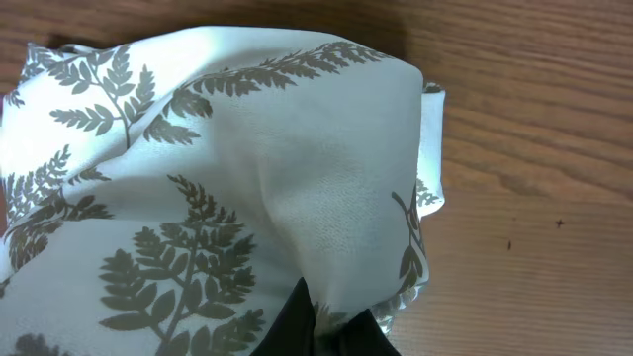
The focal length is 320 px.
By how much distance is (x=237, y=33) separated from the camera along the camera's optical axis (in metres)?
0.173

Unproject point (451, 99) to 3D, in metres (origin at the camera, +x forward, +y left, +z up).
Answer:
(0.206, -0.086, 0.051)

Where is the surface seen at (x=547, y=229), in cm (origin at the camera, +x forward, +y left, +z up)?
(22.0, -15.9, -3.5)

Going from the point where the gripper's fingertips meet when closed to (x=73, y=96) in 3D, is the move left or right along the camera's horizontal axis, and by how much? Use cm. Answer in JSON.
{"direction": "left", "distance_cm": 13.5}

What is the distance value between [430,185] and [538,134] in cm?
8.7

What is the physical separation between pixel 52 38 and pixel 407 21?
0.711 ft

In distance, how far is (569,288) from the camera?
0.226 m

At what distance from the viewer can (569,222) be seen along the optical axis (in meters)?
0.220

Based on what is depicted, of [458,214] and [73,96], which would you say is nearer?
[73,96]

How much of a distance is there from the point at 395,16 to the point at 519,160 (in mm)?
125

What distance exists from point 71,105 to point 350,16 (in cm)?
16.9

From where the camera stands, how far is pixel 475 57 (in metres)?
0.204

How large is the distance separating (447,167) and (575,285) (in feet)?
0.422

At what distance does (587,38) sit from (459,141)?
0.345ft

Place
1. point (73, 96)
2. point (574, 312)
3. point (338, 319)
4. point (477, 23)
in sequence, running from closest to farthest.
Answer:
point (338, 319), point (73, 96), point (477, 23), point (574, 312)

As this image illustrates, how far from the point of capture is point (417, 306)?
223 millimetres

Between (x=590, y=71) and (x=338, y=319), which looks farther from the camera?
(x=590, y=71)

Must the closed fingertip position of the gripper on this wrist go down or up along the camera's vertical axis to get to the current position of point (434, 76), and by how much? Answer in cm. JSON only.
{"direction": "up", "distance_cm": 9.9}

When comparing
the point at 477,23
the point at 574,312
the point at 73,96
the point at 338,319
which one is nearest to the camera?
the point at 338,319

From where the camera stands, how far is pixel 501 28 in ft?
0.664

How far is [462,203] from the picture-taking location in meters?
0.215

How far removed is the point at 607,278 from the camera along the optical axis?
22.6 centimetres

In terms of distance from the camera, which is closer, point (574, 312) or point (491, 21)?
point (491, 21)

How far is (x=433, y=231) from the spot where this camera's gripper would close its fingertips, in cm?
14.5

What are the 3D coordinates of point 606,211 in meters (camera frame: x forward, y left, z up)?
(0.220, -0.200, -0.022)

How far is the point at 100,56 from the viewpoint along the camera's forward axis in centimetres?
17.7

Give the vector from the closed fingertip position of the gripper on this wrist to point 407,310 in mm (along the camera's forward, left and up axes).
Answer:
(127, -63, -58)
